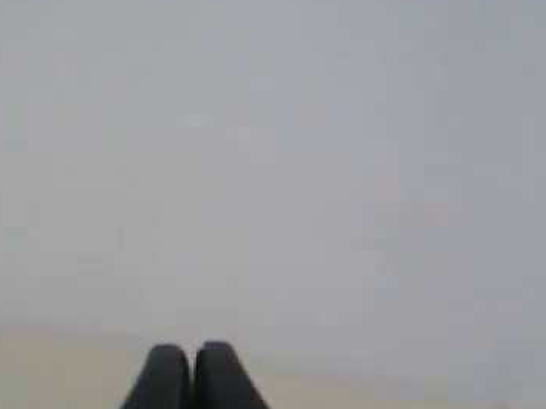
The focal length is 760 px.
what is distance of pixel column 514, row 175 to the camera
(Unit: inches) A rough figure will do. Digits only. 23
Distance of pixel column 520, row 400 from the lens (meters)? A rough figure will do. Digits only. 0.65
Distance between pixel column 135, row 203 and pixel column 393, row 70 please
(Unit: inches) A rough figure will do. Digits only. 8
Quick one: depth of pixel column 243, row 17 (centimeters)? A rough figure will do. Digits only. 52
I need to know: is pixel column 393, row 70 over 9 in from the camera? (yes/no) yes
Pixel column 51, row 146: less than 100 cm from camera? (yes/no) yes
